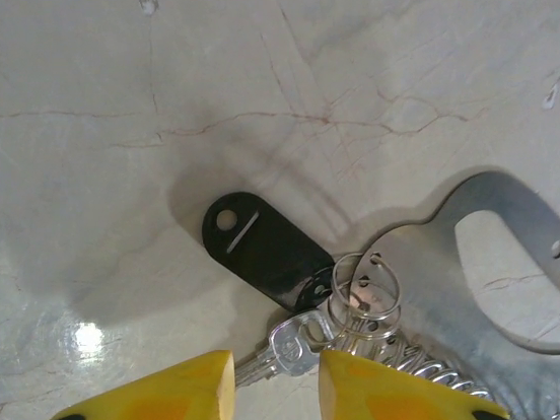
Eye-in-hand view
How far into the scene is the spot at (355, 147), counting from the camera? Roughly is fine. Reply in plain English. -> That's 12 centimeters.
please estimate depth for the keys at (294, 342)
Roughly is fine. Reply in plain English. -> Roughly 13 centimeters from the viewpoint.
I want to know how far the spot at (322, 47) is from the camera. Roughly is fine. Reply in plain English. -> Around 11 centimeters.
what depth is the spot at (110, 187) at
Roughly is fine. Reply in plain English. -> It's roughly 10 centimeters from the lens.
